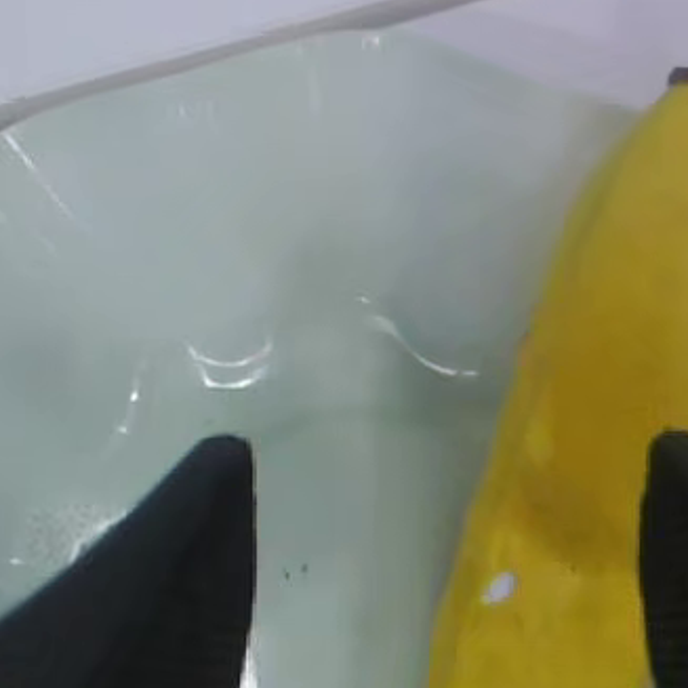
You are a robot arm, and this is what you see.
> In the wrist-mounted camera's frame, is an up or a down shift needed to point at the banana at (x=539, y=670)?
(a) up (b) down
b
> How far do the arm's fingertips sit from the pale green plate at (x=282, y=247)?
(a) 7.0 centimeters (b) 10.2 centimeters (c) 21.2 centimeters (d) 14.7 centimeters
b
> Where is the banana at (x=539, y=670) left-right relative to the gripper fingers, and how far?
Right: 1.6 centimeters
